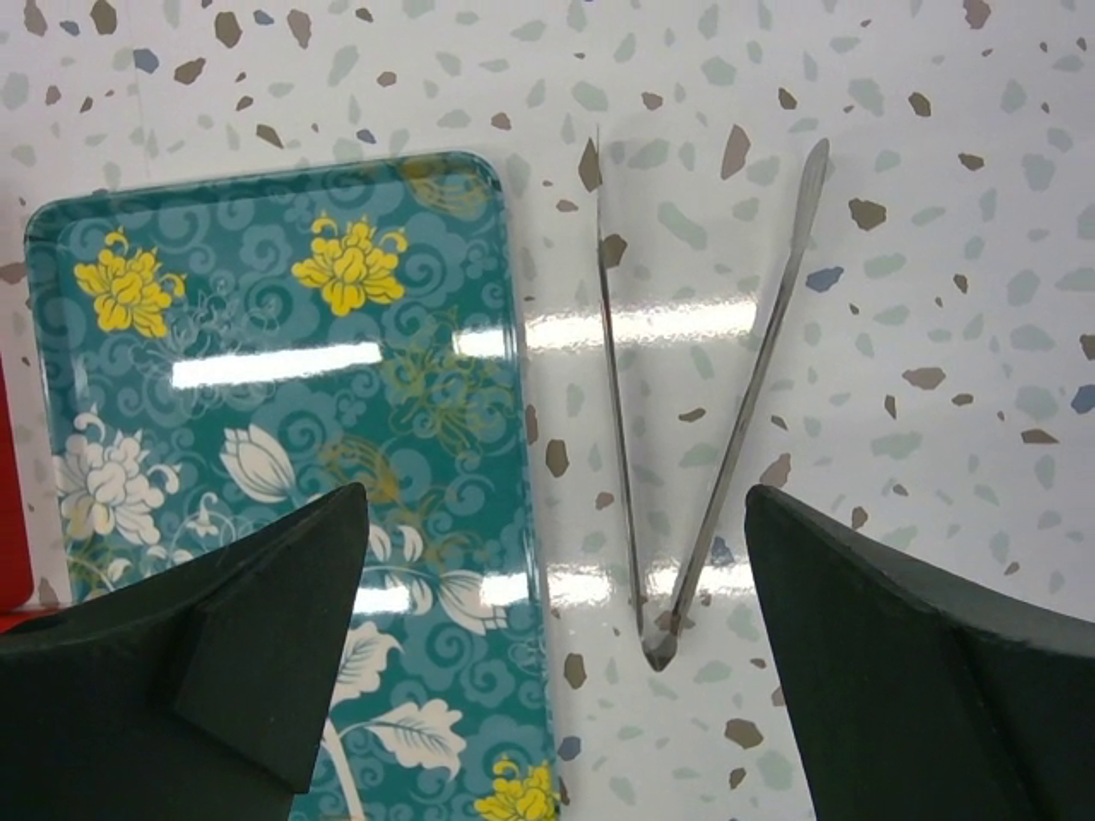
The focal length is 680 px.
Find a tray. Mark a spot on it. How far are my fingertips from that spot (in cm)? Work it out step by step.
Where the fingertips would meet: pixel (554, 501), depth ≈ 14.9 cm
Tray: pixel (260, 342), depth ≈ 36.7 cm
Forward = object depth − fingertip depth = 36.7 − 14.9 = 21.8 cm
Right of the fingertips ≈ -16.3 cm
Down from the fingertips ≈ -6.1 cm
Distance = √(forward² + right² + down²) = √(21.8² + (-16.3)² + (-6.1)²) = 27.9 cm
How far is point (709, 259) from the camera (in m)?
0.348
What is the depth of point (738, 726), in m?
0.367
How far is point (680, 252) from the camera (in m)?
0.349
